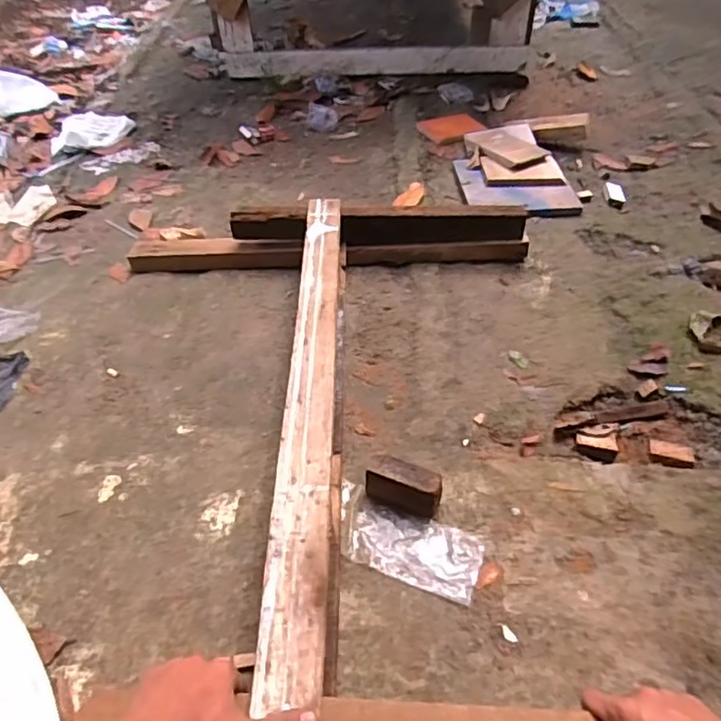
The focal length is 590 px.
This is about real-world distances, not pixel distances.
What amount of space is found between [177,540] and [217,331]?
0.418 metres

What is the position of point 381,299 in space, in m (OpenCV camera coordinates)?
(0.039, -0.115, 1.121)

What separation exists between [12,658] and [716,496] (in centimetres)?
88.9

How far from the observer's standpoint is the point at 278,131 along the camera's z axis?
1.665 meters

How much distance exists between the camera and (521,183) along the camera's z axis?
4.346 ft

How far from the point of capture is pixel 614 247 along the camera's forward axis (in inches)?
47.85

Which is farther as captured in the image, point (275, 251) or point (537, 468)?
point (275, 251)

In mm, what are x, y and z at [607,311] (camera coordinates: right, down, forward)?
(455, -89, 1089)

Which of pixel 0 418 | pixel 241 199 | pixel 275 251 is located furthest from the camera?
pixel 241 199

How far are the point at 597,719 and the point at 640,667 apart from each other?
0.172 m

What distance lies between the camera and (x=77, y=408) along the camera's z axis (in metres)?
0.964

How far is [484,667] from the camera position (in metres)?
0.659

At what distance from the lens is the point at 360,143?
1620 mm

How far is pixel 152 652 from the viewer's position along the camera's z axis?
680 mm

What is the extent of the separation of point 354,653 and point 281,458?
0.236 metres

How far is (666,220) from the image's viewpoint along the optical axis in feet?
4.163

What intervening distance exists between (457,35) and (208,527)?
7.475 ft

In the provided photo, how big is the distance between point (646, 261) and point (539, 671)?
0.843m

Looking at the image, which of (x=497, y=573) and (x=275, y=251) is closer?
(x=497, y=573)

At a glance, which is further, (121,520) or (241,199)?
(241,199)

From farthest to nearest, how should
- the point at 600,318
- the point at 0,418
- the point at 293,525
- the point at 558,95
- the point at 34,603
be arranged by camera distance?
the point at 558,95
the point at 600,318
the point at 0,418
the point at 34,603
the point at 293,525

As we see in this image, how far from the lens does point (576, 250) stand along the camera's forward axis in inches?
47.49

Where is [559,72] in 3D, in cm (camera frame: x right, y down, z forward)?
(63.1, -91.2, 187.6)
